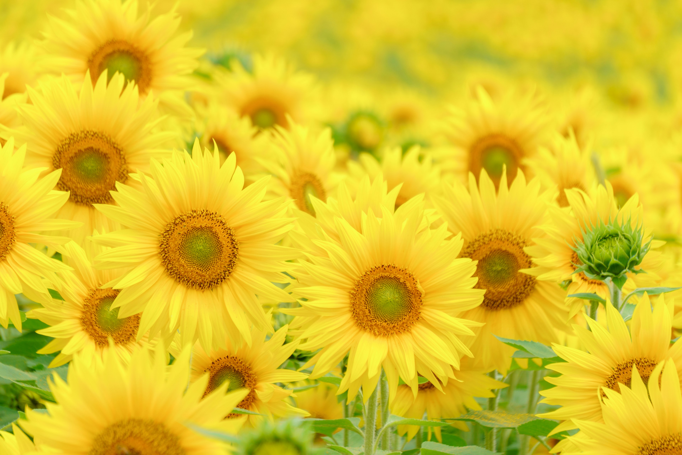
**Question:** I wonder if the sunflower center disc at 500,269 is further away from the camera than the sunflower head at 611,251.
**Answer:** Yes

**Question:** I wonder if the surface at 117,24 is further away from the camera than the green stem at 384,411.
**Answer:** Yes

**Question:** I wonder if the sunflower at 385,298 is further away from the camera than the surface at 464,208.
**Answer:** No

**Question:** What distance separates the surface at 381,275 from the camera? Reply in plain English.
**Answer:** It's about 88.1 centimeters away.

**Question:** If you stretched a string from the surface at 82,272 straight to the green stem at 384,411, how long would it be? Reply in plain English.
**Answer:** Around 31.7 centimeters, point to point.

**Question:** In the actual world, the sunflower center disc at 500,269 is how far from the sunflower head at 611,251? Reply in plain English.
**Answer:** Looks like 15.3 centimeters.

